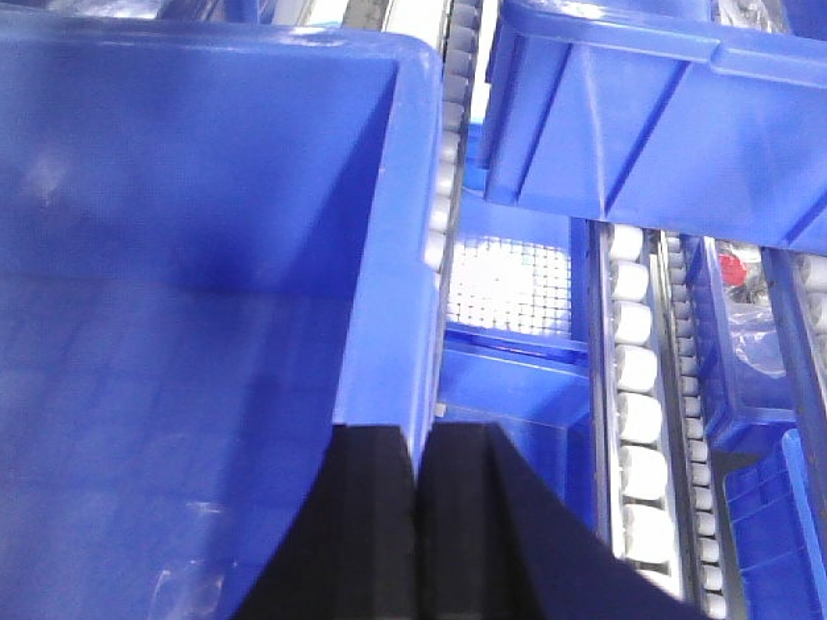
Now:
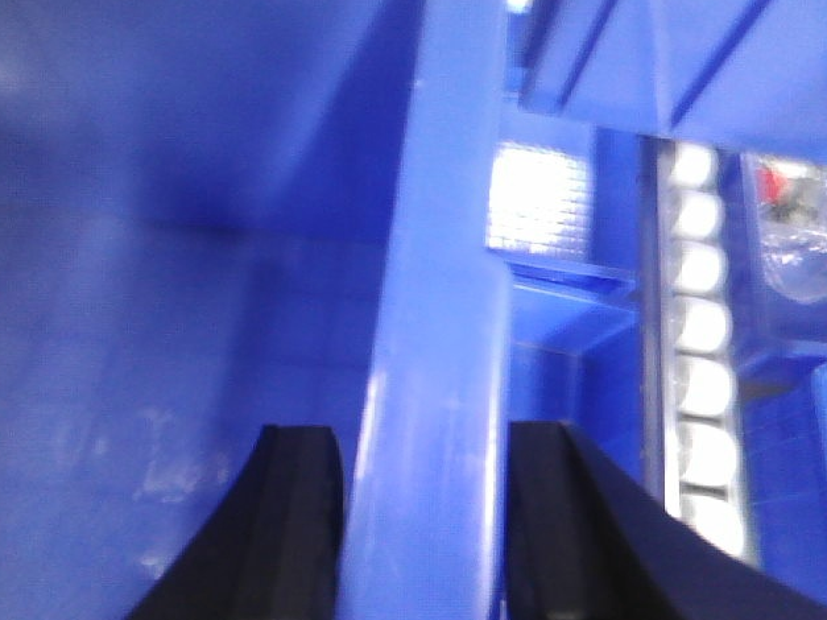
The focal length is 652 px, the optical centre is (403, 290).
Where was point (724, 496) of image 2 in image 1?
[661, 508]
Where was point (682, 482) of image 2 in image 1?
[625, 496]
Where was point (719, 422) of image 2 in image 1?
[655, 447]
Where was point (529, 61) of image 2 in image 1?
[489, 163]
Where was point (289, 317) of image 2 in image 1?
[299, 360]
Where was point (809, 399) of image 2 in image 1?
[782, 464]
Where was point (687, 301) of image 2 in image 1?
[625, 349]
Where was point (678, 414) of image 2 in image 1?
[620, 441]
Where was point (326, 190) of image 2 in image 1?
[328, 258]
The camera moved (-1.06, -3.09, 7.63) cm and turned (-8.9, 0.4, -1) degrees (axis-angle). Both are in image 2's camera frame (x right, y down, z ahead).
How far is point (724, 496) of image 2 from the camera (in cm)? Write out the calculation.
In image 1: (661, 508)
Lens distortion: small
With the camera's turn undone = (661, 508) rotated by (8.9, -0.4, 1) degrees = (643, 404)
Shift in y = 404 - 496 = -92 px
Pixels from centre = 404 - 290 = 114 px
Depth = (focal length * move down - pixels from centre * move ahead) / shift = (652 * (-3.09) - 114 * 7.63) / (-92) = (-2014.68 - 869.82) / (-92) = -2884.5 / (-92) = 31.4 cm
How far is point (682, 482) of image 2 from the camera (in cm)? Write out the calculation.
In image 1: (625, 496)
Lens distortion: small
With the camera's turn undone = (625, 496) rotated by (8.9, -0.4, 1) degrees = (609, 392)
Shift in y = 392 - 482 = -90 px
Pixels from centre = 392 - 290 = 102 px
Depth = (focal length * move down - pixels from centre * move ahead) / shift = (652 * (-3.09) - 102 * 7.63) / (-90) = (-2014.68 - 778.26) / (-90) = -2792.94 / (-90) = 31.0 cm
